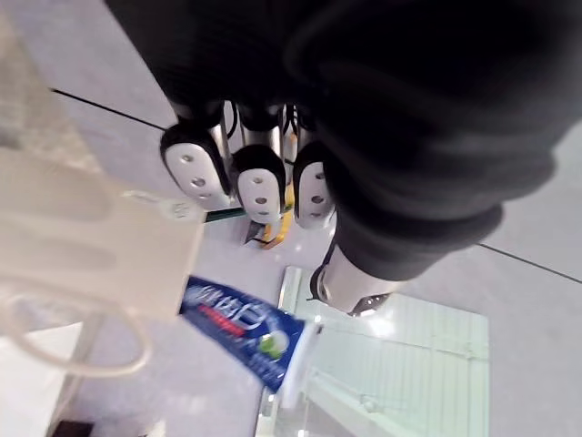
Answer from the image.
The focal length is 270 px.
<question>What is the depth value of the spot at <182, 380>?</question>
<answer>46.1 centimeters</answer>
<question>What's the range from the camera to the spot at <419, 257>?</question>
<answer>9.9 centimeters</answer>
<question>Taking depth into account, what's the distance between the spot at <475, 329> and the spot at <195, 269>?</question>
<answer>63.1 centimeters</answer>
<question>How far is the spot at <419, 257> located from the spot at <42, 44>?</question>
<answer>66.7 centimeters</answer>
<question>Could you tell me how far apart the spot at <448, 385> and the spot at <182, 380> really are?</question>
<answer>53.9 centimeters</answer>
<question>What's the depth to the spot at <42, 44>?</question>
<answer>45.2 centimeters</answer>
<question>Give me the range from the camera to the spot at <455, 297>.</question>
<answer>62.7 centimeters</answer>
